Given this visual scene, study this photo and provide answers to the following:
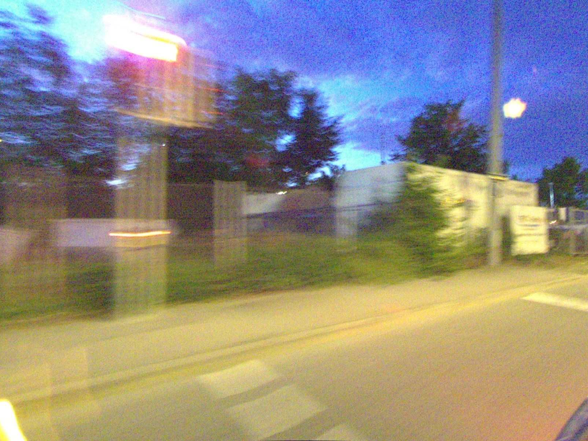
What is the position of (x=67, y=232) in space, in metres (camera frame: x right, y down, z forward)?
(-7.03, 0.37, 11.57)

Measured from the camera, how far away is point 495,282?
7.64 m

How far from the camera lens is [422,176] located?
874cm

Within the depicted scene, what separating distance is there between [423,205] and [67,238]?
1061 cm

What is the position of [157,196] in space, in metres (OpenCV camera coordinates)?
(-5.51, -0.96, 14.96)

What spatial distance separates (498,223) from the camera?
38.3 ft

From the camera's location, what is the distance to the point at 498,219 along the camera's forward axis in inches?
391

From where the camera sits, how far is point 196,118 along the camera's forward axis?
4387mm

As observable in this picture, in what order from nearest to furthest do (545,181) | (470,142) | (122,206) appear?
(122,206)
(470,142)
(545,181)

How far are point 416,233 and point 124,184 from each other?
45.0 ft

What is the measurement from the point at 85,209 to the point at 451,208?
14.9 m

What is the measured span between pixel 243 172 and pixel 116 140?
5.36 metres

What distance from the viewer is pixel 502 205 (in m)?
12.0

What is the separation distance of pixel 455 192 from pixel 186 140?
11.6 metres

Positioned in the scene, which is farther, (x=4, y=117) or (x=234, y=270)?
(x=4, y=117)

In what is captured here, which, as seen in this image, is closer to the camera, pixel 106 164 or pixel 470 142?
pixel 106 164

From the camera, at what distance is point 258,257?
6328 millimetres

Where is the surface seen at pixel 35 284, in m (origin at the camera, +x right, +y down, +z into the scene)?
(-3.20, 0.77, 4.65)

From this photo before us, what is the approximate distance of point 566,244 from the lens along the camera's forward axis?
44.7ft

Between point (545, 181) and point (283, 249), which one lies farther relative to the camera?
point (545, 181)

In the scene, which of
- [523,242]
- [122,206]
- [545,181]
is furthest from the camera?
[545,181]

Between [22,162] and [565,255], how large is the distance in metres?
18.5

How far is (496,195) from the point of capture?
996 centimetres
